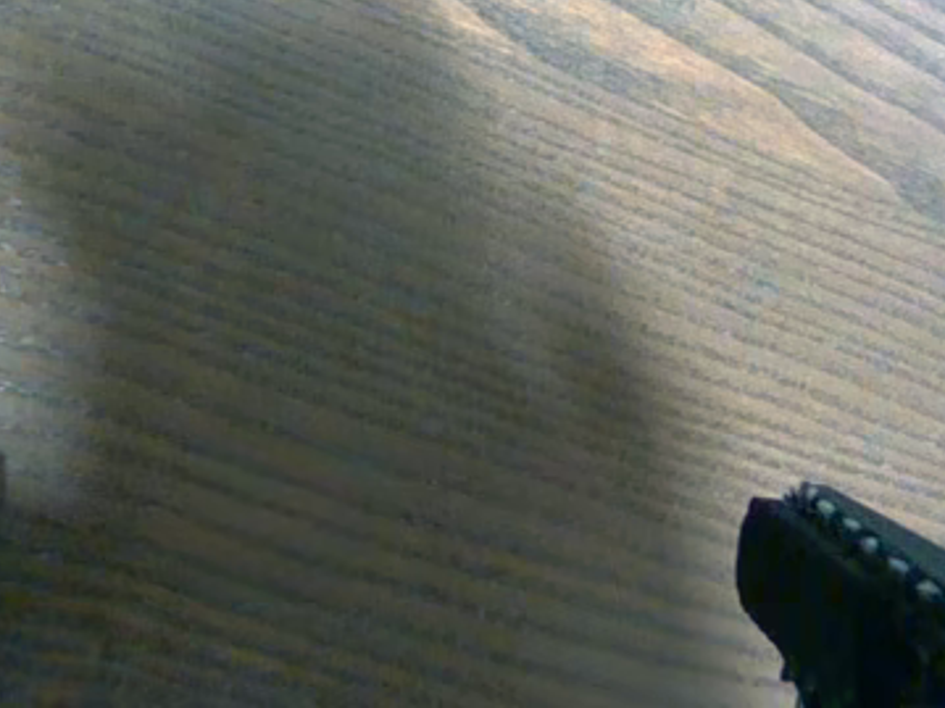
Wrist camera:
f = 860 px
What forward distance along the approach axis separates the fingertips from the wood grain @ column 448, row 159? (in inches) The remaining forward travel before the fingers are even with the wood grain @ column 448, row 159 is 2.4 inches.
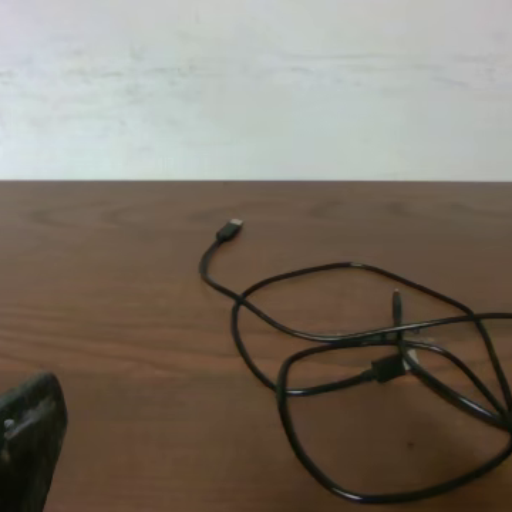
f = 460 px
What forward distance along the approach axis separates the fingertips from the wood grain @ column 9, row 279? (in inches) The remaining forward travel before the fingers are even with the wood grain @ column 9, row 279 is 12.1 inches.
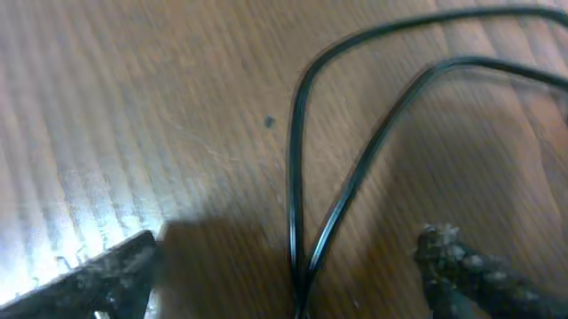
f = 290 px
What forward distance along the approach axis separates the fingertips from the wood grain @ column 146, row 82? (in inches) The remaining forward travel before the fingers are even with the wood grain @ column 146, row 82 is 1.6 inches.
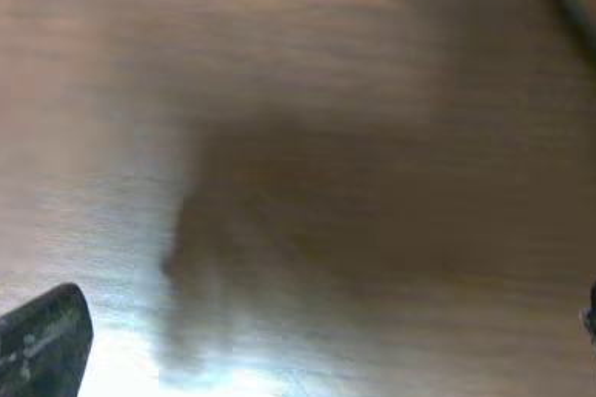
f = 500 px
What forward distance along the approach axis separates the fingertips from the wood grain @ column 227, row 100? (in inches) The remaining forward travel before the fingers are even with the wood grain @ column 227, row 100 is 2.2 inches.
